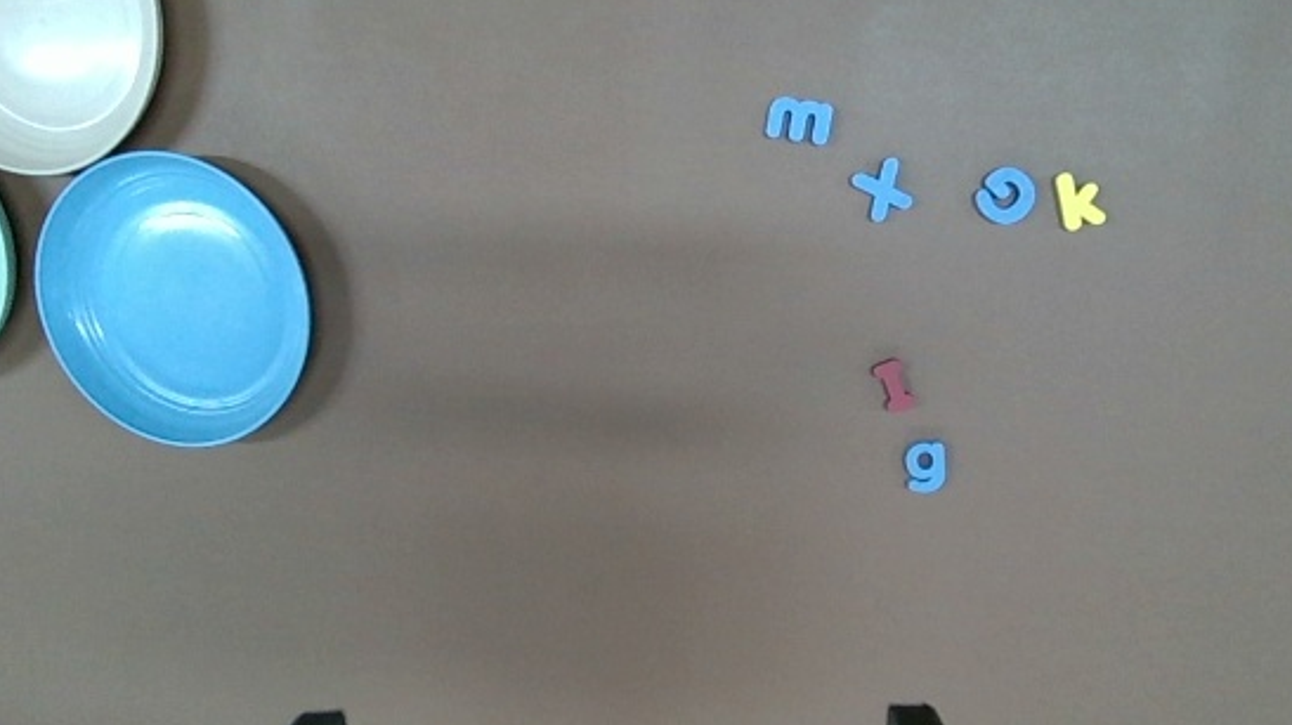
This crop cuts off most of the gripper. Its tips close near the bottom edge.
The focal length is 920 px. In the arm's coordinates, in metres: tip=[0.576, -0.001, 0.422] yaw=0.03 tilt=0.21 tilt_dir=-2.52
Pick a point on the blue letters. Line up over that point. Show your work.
Blue letters: at (877, 187)
Where the gripper would land: (774, 329)
Offset right in the image ≈ 0.060 m
Offset up in the image ≈ 0.086 m
Image right, in the arm's axes = (cos(yaw), sin(yaw)) = (cos(0.03), sin(0.03)) = (1.000, 0.030)
Image up, in the arm's axes = (-sin(yaw), cos(yaw)) = (-0.030, 1.000)
Move = offset right · image right + offset up · image up = 0.060 · (1.000, 0.030) + 0.086 · (-0.030, 1.000) = (0.057, 0.088) m
Goal = tip + move = (0.576, -0.001) + (0.057, 0.088) = (0.633, 0.087) m
Length of the move = √(0.057² + 0.088²) = 0.105 m
Lined up to begin with (within 0.02 m)? 0.105 ≥ 0.02, so no
